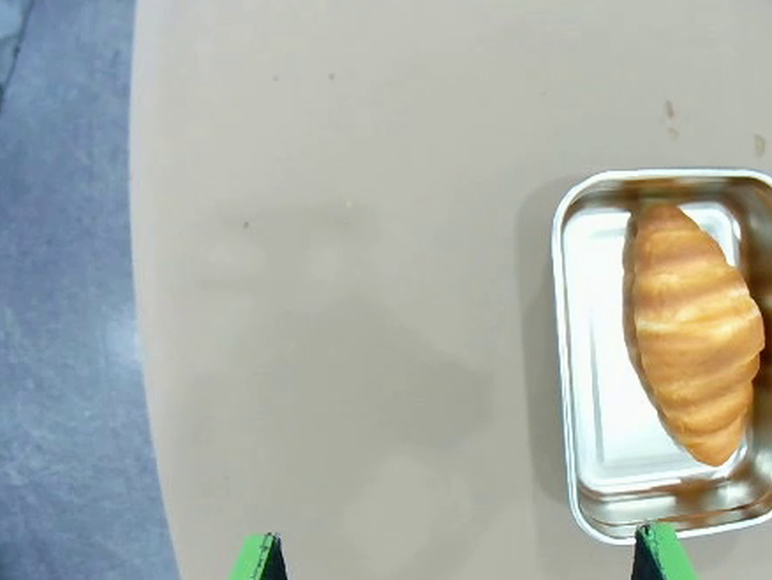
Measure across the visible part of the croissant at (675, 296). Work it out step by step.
Actual span: about 13.4 cm
Opposite edges: (635, 215), (743, 431)
Apparent span = sqrt((743 - 635)^2 + (431 - 215)^2) = 241 px
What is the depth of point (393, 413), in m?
0.361
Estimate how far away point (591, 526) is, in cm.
35.1
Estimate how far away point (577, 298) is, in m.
0.350
